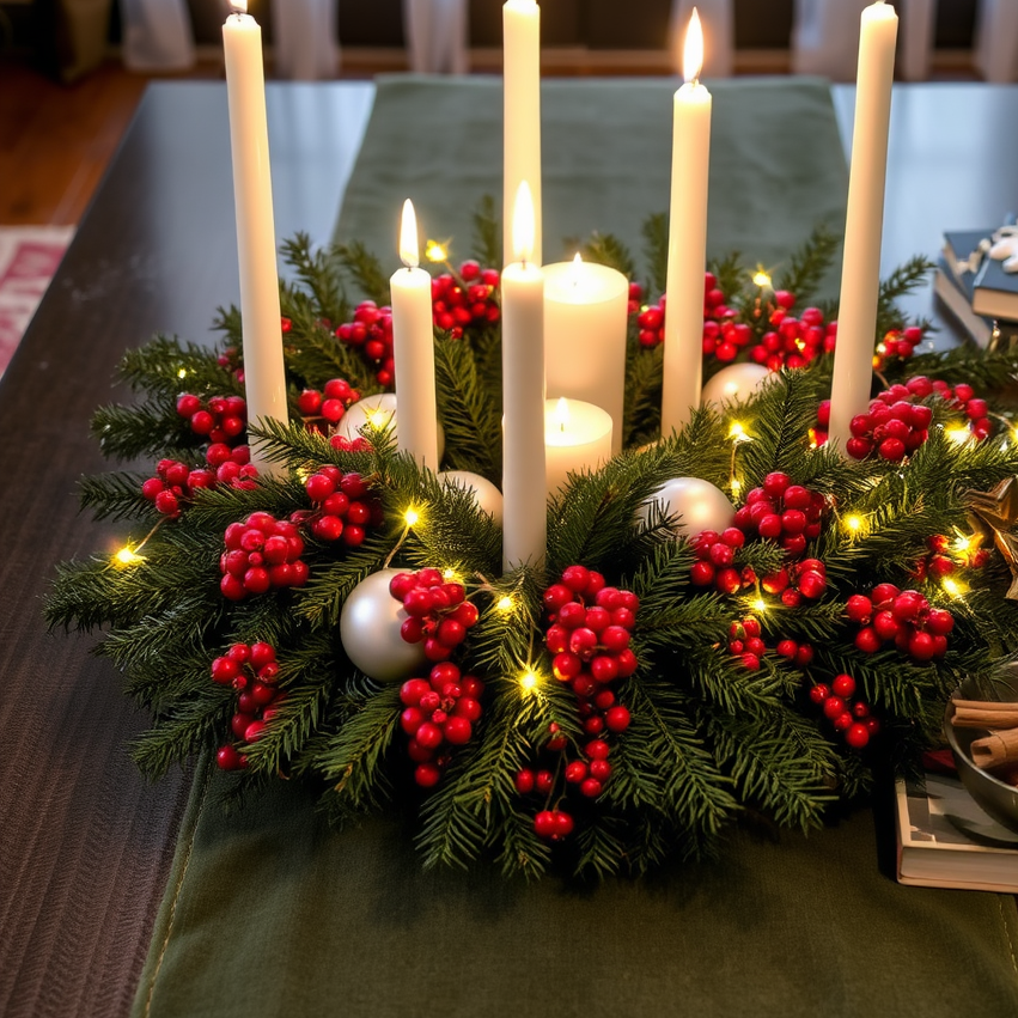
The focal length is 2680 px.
**Question:** Measure the white ornament ball @ <378, 632> for me, longest side.
**Answer:** Roughly 0.05 m

**Question:** Now find how far the cluster of red berry @ <590, 680> is from the white ornament ball @ <378, 632>.
**Answer:** Roughly 0.10 m

